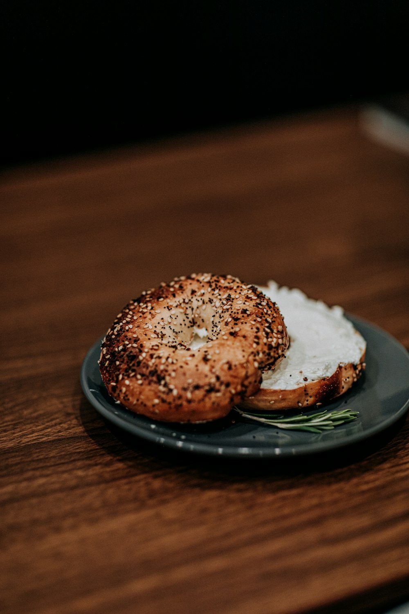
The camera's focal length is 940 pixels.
| object length the rosemary sprig | 7 centimeters |
| the bagel top half near (x=182, y=368) physical width | 10 centimeters |
